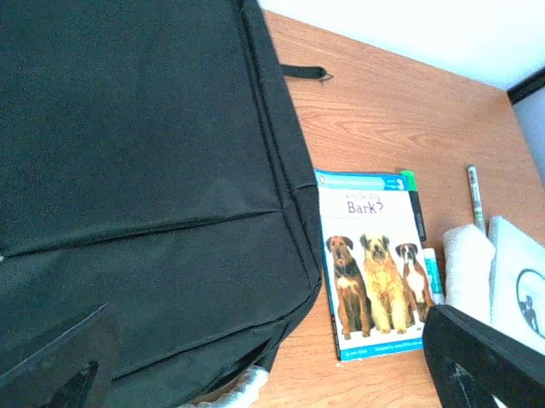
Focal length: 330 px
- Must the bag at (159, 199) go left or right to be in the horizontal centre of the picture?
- right
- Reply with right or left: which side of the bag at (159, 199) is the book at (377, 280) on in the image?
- right
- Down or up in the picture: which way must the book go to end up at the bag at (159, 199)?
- up
